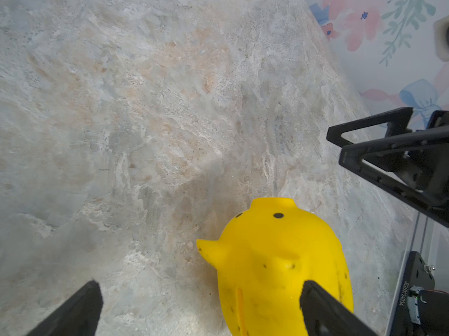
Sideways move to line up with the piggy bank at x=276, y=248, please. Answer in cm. 4.7 centimeters to the right
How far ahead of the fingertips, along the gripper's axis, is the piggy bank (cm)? 3.6 centimeters
